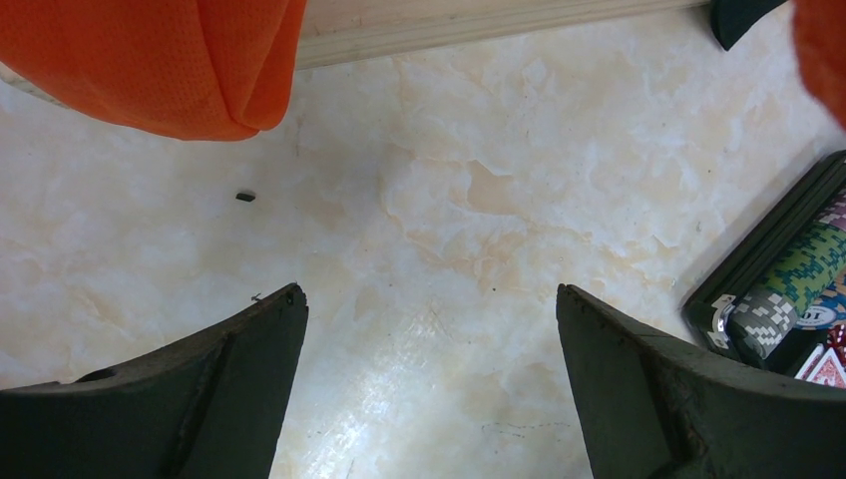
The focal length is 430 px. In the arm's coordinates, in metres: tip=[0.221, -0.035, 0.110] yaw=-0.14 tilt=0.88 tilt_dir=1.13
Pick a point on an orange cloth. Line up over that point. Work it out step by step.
Orange cloth: pixel (172, 67)
Where the gripper would land: (370, 267)
Offset right in the image ~ -0.075 m
Offset up in the image ~ 0.065 m
Image right, in the arm's axes = (cos(yaw), sin(yaw)) = (cos(-0.14), sin(-0.14)) = (0.990, -0.140)
Image up, in the arm's axes = (-sin(yaw), cos(yaw)) = (0.140, 0.990)
Move = offset right * image right + offset up * image up = -0.075 * (0.990, -0.140) + 0.065 * (0.140, 0.990) = (-0.065, 0.075) m
Goal = tip + move = (0.221, -0.035) + (-0.065, 0.075) = (0.156, 0.040) m
Distance to move = sqrt((-0.065)**2 + 0.075**2) = 0.099 m
Already lined up (within 0.02 m)? 0.099 >= 0.02, so no
